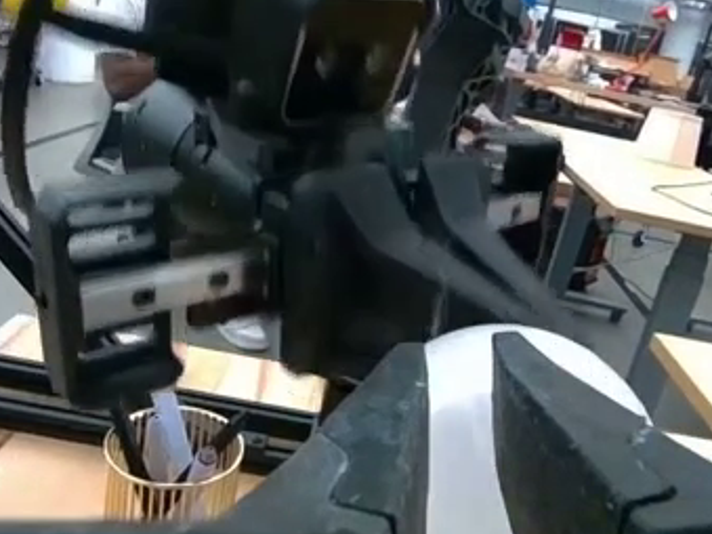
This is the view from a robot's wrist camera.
What's nearer the camera in this picture, pixel (70, 198) or the bulb @ (456, 499)?
Answer: The bulb @ (456, 499)
Say the depth of pixel (605, 7). In m, please.
Answer: Approximately 4.570 m
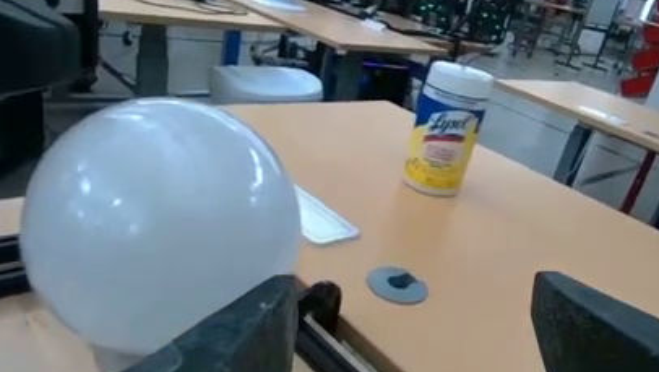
What's nearer the camera in this picture, pixel (239, 306) or pixel (180, 15)?
Answer: Pixel (239, 306)
Say the depth of pixel (515, 335). In m, please.
Answer: Approximately 0.564 m
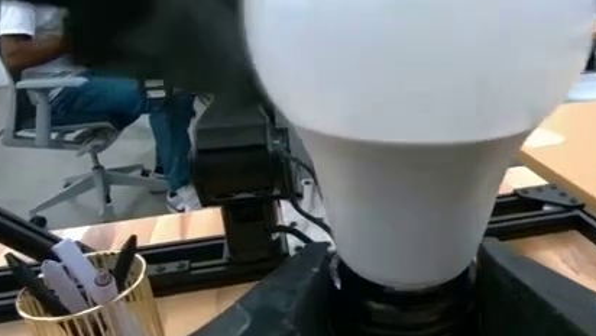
What's nearer the camera in this picture, the lightbulb @ (426, 68) or pixel (502, 297)?
Answer: The lightbulb @ (426, 68)
Say the depth of pixel (265, 262). In m, please.
Answer: Approximately 0.483 m
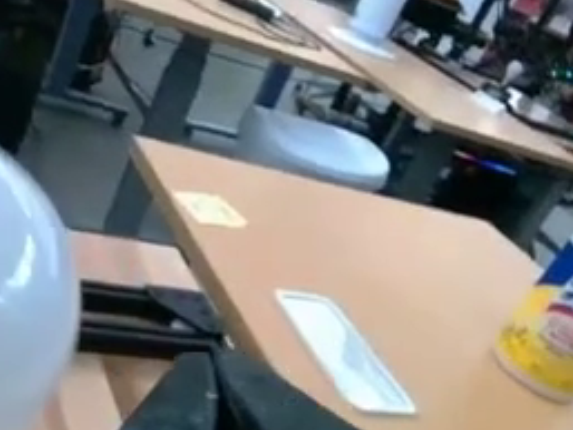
What's nearer the camera in this picture, pixel (195, 3) or pixel (239, 321)?
Answer: Pixel (239, 321)
Say the depth of pixel (391, 290). In m, please.
Answer: Approximately 0.943 m
